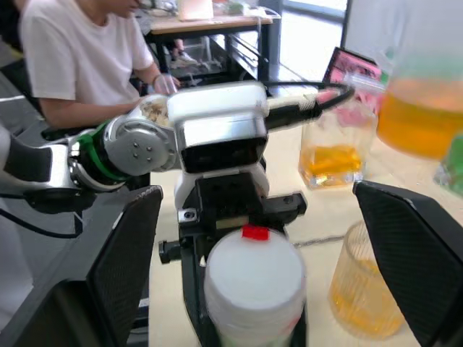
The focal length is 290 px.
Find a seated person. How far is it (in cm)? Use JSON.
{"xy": [93, 50], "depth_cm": 84.1}
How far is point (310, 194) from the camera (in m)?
0.438
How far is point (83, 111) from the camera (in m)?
0.844
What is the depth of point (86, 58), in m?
0.839
